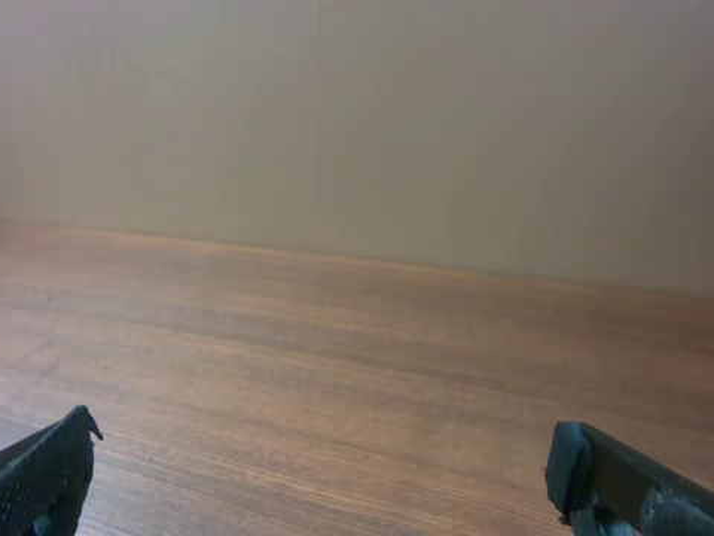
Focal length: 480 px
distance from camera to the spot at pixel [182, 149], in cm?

Estimated at 66.0 cm.

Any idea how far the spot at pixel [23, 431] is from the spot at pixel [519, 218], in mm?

It's about 539 mm.

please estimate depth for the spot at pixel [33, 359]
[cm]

I'd say 43.4 cm.

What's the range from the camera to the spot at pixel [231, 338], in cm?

47.1 cm or so.

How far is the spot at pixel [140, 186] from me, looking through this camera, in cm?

About 70.2 cm.

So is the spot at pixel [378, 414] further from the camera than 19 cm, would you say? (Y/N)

Y

